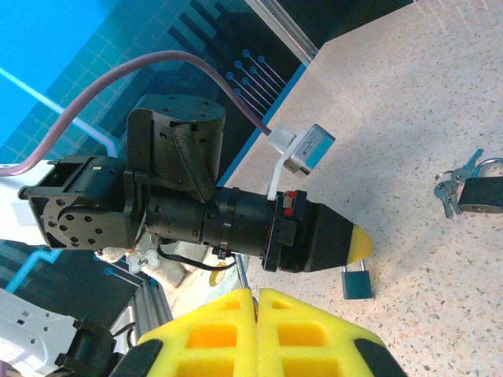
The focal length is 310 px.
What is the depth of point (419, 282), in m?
0.253
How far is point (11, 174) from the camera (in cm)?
24.5
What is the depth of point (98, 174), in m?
0.246
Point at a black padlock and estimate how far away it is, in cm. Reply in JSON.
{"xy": [479, 194], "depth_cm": 24.5}
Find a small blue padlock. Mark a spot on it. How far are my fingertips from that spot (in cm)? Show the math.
Where the fingertips would meet: at (257, 305), depth ≈ 9.3 cm
Small blue padlock: at (356, 283), depth ≈ 27.5 cm
Forward = object depth − fingertip depth = 27.5 − 9.3 = 18.2 cm
Right of the fingertips ≈ 9.2 cm
Down from the fingertips ≈ 4.7 cm
Distance = √(forward² + right² + down²) = √(18.2² + 9.2² + 4.7²) = 20.9 cm
